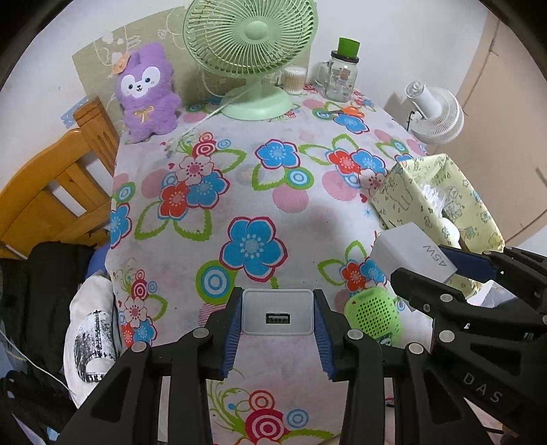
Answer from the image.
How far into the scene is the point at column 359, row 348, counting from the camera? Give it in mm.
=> 67 mm
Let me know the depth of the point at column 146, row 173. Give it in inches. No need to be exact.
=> 13 in
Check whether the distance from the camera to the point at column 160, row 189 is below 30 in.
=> Yes
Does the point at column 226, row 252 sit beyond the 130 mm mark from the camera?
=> Yes
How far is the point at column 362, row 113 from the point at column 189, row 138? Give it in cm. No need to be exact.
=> 43 cm
